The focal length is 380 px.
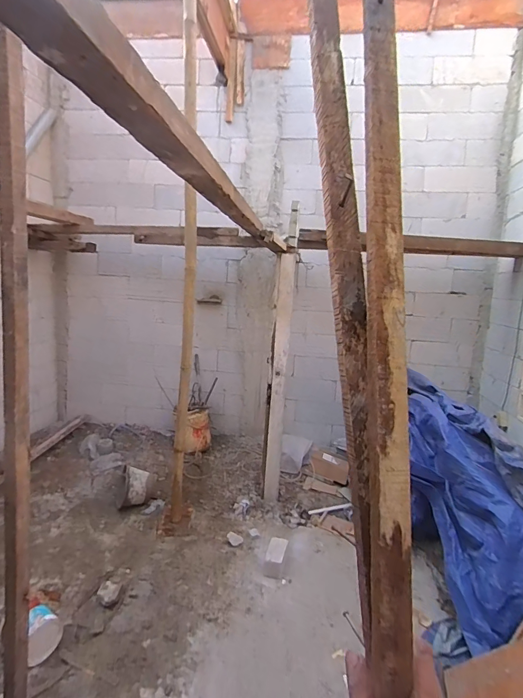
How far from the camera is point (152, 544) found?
231.9 cm

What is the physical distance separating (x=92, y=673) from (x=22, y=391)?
1.294m

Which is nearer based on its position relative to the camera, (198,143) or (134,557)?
(198,143)

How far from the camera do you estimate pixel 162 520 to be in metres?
2.552

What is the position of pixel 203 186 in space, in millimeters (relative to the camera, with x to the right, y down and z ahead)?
(-189, -531, 1233)

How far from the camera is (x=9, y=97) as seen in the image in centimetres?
96.5

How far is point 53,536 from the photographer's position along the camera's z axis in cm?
233.3

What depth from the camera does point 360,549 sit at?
0.341 metres

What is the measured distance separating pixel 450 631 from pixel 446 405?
1.134 metres

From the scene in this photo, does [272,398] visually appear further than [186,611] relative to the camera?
Yes

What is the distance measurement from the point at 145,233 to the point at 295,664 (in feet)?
8.341

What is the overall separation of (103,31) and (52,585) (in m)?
2.352

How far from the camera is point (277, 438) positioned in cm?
278.4

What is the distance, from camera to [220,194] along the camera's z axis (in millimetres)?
1365

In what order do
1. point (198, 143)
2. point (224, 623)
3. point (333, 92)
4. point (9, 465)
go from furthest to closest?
point (224, 623) → point (9, 465) → point (198, 143) → point (333, 92)

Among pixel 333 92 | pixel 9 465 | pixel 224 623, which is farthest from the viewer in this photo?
pixel 224 623

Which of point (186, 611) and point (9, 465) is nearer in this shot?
point (9, 465)

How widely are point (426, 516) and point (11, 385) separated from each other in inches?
90.90

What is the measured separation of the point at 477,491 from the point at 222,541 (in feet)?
4.844

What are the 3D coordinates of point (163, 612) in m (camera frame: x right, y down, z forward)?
(-0.471, 1.263, 1.933)

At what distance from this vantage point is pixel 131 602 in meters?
1.978

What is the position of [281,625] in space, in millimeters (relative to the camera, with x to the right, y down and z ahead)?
(97, 1310, 1897)

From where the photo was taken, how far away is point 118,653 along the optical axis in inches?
67.99
